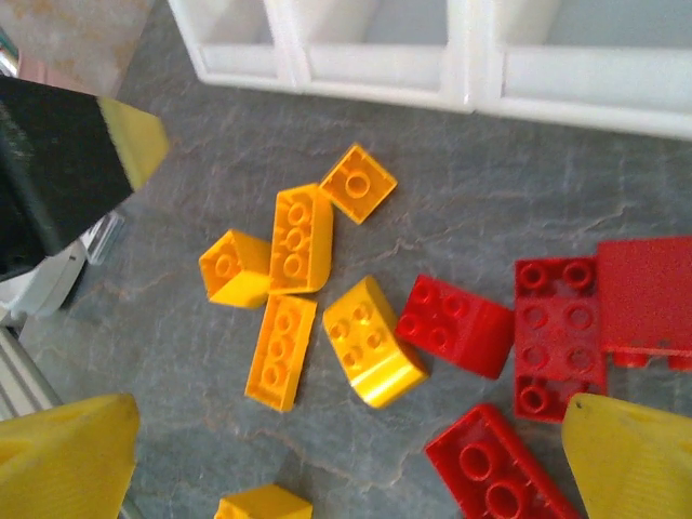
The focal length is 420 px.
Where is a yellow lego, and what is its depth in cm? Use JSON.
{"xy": [383, 368], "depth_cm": 20.2}
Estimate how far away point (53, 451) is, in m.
0.07
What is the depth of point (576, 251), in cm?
18.4
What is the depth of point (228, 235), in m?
0.25
